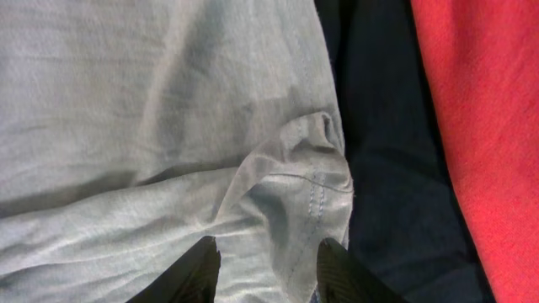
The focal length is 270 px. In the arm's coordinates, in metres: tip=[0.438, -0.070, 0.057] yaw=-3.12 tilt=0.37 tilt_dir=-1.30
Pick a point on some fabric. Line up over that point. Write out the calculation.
Fabric: at (173, 144)
Spot straight below the gripper: (275, 212)
Gap right in the image ≈ -0.062 m
Gap up in the image ≈ 0.033 m
Image right, in the arm's axes = (cos(yaw), sin(yaw)) = (cos(-3.12), sin(-3.12)) = (-1.000, -0.022)
Image up, in the arm's axes = (-sin(yaw), cos(yaw)) = (0.022, -1.000)
Move = gap right * image right + gap up * image up = -0.062 * (-1.000, -0.022) + 0.033 * (0.022, -1.000) = (0.063, -0.032) m
Goal = tip + move = (0.438, -0.070) + (0.063, -0.032) = (0.501, -0.102) m
Distance to move = sqrt(0.063^2 + (-0.032)^2) = 0.071 m
Lined up to begin with (within 0.02 m)? 0.071 >= 0.02, so no
